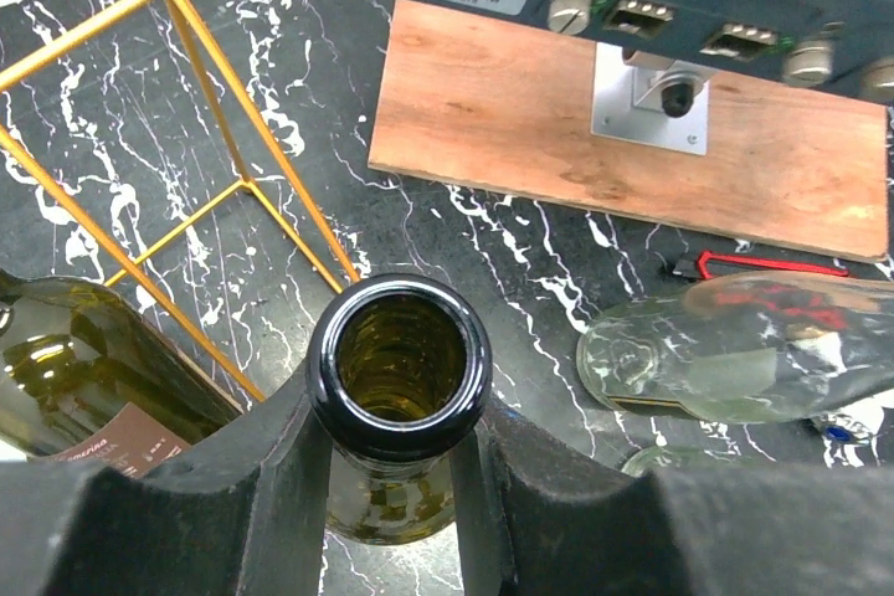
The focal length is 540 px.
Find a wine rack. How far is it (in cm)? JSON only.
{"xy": [55, 49], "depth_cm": 19.0}
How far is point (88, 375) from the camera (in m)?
0.213
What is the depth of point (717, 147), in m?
0.441
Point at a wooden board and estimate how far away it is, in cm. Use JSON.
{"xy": [483, 114], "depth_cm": 42.2}
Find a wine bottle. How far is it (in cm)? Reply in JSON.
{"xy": [769, 347], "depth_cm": 23.9}
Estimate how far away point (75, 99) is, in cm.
40.0
